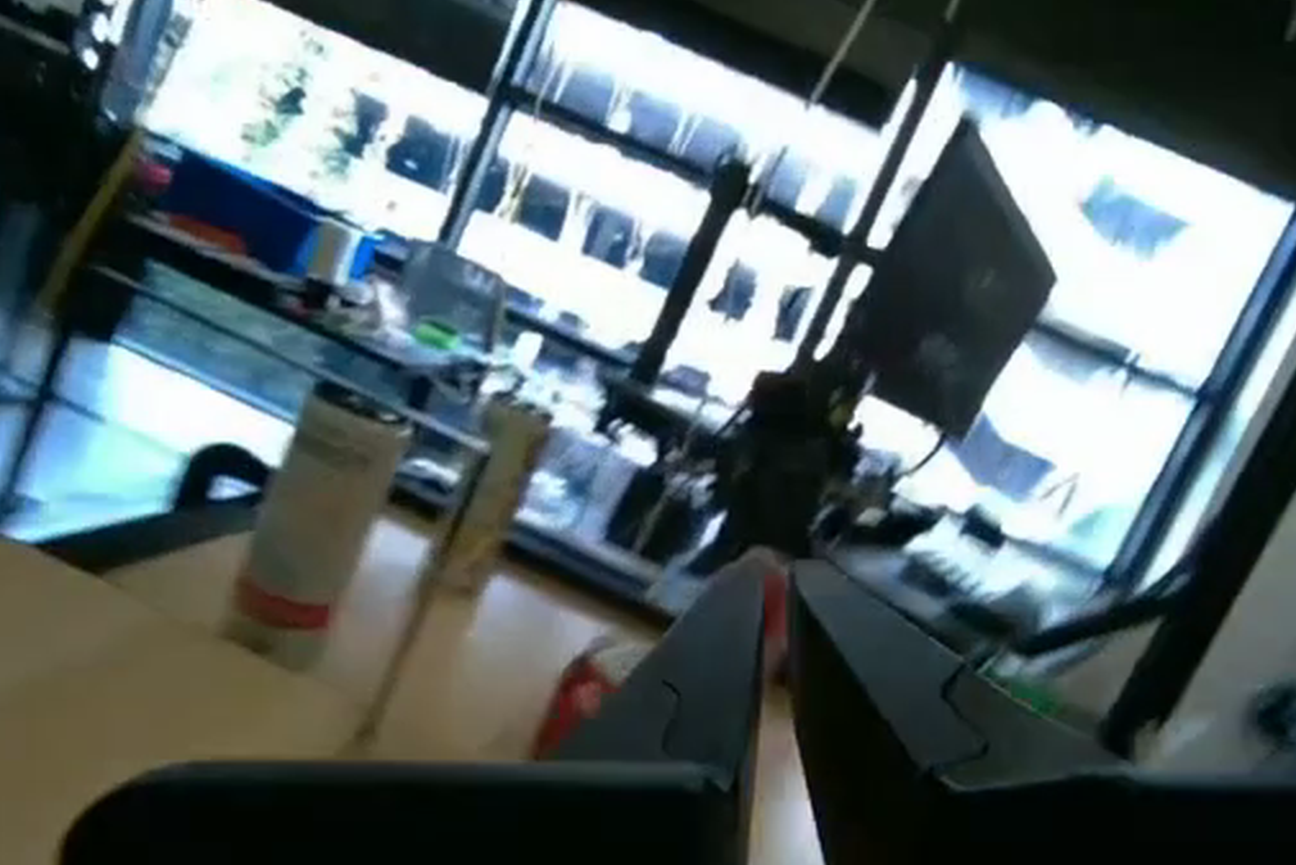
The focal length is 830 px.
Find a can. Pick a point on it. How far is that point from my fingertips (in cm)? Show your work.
Where the fingertips would meet: at (766, 595), depth ≈ 11.0 cm
Can: at (350, 442), depth ≈ 42.3 cm
Ahead = object depth - fingertip depth = 42.3 - 11.0 = 31.3 cm
Right of the fingertips ≈ -18.3 cm
Down from the fingertips ≈ -2.3 cm
Straight-line distance = sqrt(ahead^2 + right^2 + down^2) = sqrt(31.3^2 + (-18.3)^2 + (-2.3)^2) = 36.3 cm
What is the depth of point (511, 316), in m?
3.587
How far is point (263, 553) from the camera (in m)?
0.432
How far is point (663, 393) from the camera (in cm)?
131.9
